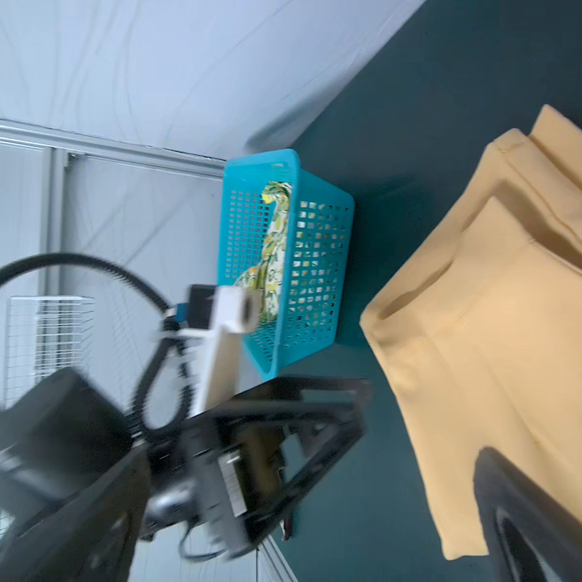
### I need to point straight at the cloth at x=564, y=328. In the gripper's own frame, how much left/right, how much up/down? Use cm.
16.7cm right / 3.2cm down

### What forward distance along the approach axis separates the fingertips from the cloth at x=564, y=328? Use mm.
112mm

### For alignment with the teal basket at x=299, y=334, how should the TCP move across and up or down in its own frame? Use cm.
0.7cm left / 15.2cm down

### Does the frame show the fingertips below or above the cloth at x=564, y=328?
below

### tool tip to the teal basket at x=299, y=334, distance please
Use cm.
31.7cm

